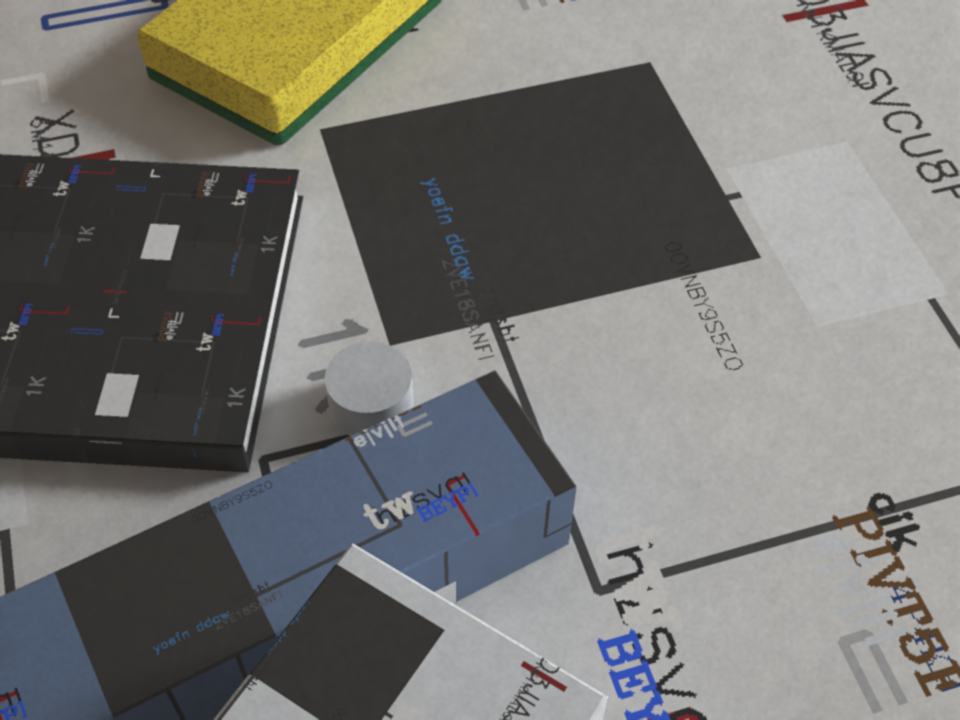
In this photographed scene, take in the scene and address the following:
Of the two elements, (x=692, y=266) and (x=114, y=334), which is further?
(x=692, y=266)

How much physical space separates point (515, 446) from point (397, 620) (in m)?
0.09

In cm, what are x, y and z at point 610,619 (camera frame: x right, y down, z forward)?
(3.9, 7.8, 37.6)

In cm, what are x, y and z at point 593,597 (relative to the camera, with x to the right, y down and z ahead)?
(3.4, 7.2, 38.0)

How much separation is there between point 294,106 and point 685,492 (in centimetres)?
21.3

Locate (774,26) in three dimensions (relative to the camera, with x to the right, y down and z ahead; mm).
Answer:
(125, -142, 535)

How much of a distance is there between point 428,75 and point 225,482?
0.20 meters

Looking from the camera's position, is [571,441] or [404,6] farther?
[404,6]

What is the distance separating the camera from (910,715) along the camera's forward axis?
359 millimetres

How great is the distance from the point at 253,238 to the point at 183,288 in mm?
31

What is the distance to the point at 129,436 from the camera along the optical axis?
1.294ft

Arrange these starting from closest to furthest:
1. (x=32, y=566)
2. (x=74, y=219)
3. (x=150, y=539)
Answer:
(x=150, y=539)
(x=32, y=566)
(x=74, y=219)

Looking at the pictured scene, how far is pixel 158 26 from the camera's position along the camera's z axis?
0.49 metres

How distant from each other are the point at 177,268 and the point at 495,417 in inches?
5.30

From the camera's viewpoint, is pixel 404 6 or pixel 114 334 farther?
pixel 404 6

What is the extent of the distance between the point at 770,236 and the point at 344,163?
0.538 ft

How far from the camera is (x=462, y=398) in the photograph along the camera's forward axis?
37.7cm

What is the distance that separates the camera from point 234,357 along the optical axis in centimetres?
41.3

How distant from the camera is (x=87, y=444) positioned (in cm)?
39.6

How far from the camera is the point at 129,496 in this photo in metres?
0.40

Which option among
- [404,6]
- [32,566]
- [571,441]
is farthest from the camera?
[404,6]

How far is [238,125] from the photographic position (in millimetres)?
495

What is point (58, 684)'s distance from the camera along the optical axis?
1.064ft
